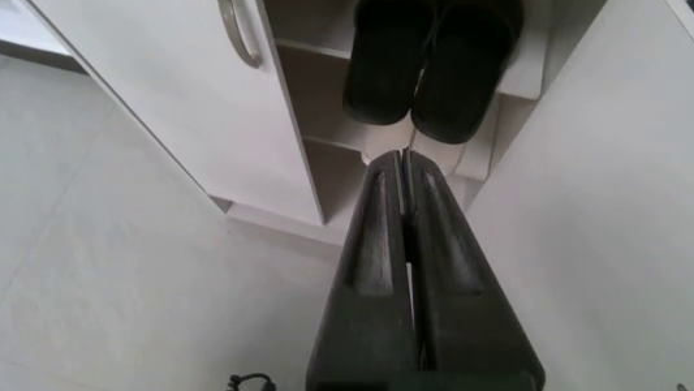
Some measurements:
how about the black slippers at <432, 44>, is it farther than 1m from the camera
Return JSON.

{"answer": false}

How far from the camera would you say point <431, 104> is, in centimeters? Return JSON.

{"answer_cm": 43.8}

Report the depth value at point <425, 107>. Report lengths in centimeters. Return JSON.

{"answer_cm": 44.0}

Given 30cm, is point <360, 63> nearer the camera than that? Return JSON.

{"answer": false}

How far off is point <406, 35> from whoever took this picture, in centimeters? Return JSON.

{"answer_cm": 45.6}

